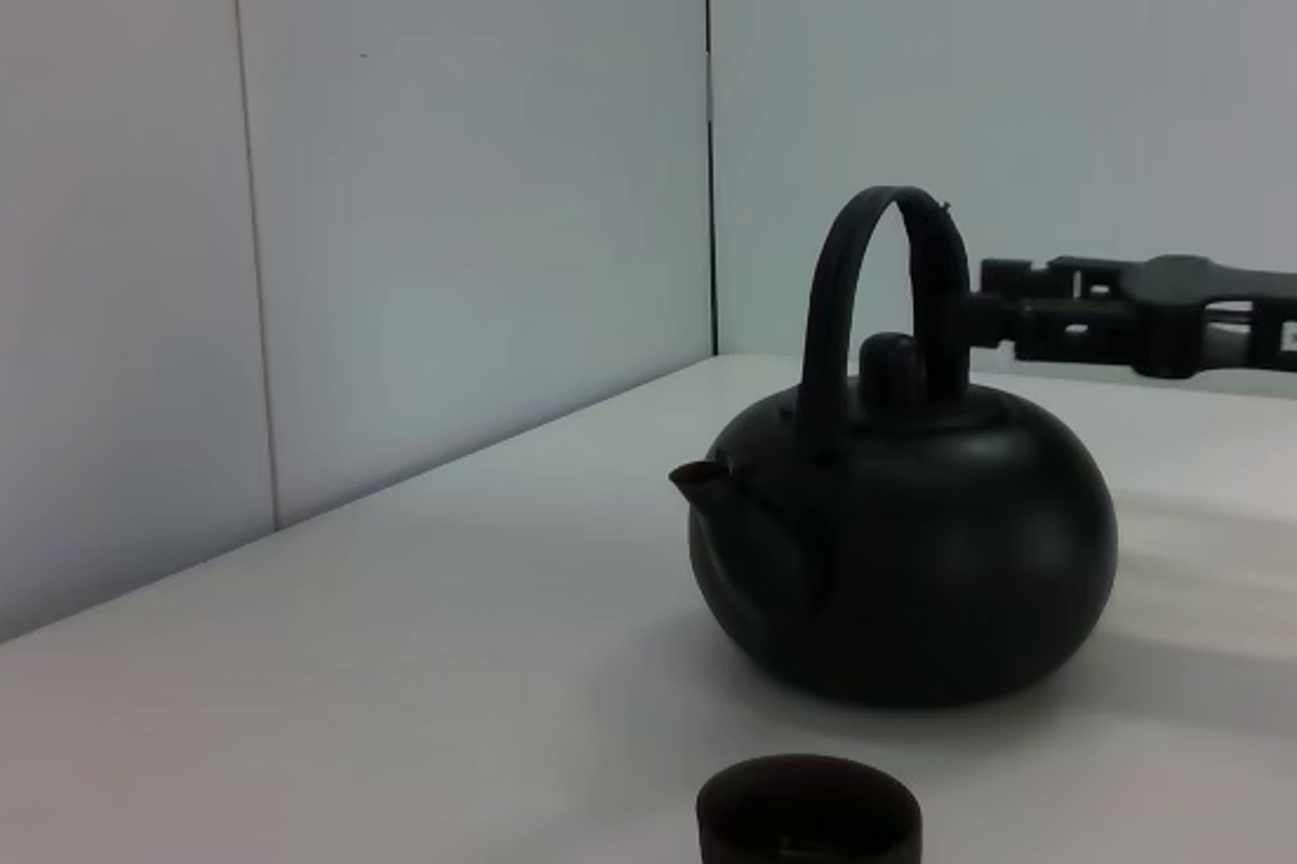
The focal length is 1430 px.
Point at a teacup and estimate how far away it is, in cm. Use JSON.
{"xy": [810, 818], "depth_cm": 34.7}
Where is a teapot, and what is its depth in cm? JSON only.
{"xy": [914, 549], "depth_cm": 41.8}
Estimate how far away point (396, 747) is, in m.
0.441
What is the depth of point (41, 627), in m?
0.564
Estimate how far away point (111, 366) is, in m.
0.586
